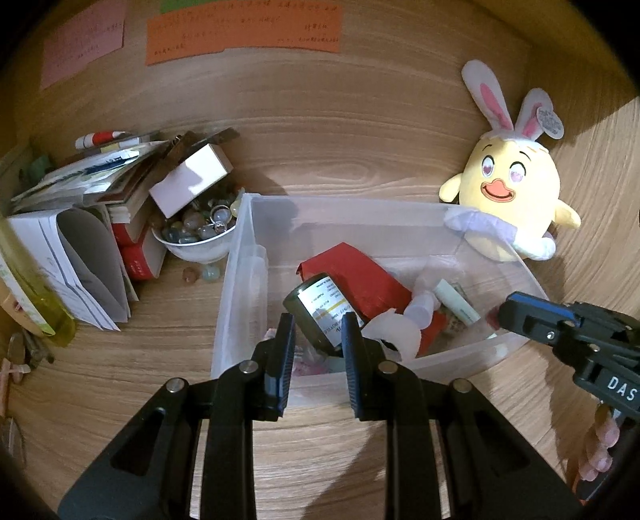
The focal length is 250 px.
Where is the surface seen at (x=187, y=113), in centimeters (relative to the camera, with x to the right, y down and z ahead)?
(-14.1, -15.6, 20.1)

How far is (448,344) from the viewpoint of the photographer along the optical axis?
191 mm

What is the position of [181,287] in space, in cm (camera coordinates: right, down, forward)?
(-14.0, 2.9, 22.1)

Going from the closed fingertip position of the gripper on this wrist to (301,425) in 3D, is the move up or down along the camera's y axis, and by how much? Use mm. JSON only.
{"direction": "down", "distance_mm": 82}

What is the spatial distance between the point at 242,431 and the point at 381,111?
1.023ft

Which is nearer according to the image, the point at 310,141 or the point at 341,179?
the point at 310,141

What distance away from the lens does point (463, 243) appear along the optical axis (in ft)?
0.884

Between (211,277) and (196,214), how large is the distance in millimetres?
66

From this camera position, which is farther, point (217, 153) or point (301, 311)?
point (217, 153)

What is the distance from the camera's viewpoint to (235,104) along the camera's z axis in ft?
0.694

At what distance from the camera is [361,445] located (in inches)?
5.25

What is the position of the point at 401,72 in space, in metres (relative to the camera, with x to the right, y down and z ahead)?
(0.096, -0.218, 0.216)

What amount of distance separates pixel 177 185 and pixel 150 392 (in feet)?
0.582

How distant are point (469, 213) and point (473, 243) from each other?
1.42 inches

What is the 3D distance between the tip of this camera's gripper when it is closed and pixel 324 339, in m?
0.028

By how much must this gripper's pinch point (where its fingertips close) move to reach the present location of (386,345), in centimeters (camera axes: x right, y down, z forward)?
(3.8, 1.4, -0.2)

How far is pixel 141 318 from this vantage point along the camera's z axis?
0.611ft

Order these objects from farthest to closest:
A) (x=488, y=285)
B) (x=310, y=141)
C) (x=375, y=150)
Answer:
(x=375, y=150) > (x=310, y=141) > (x=488, y=285)

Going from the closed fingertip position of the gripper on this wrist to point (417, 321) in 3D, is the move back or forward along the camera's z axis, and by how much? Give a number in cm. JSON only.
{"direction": "forward", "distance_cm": 2.7}

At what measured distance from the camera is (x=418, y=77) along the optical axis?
0.220 meters

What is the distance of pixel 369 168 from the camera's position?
0.990ft

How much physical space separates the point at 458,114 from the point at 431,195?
137 millimetres

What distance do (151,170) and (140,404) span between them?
202 mm

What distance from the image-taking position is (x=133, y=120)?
0.594ft

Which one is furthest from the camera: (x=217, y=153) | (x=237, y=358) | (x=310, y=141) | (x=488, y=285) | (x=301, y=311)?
(x=310, y=141)

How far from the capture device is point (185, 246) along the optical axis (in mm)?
193

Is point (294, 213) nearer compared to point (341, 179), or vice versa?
point (294, 213)
